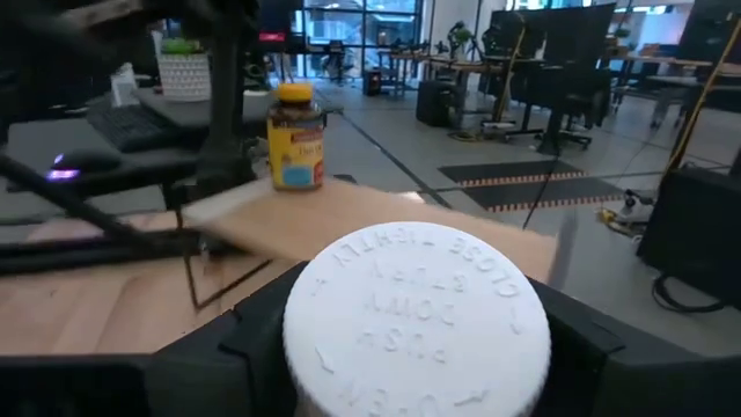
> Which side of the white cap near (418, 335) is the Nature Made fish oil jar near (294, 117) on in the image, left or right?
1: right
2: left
2
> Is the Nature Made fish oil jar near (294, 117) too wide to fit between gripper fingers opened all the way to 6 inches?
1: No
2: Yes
1
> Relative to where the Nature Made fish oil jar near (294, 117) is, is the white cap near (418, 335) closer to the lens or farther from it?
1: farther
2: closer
2
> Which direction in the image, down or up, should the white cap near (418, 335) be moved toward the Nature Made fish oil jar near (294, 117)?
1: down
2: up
2
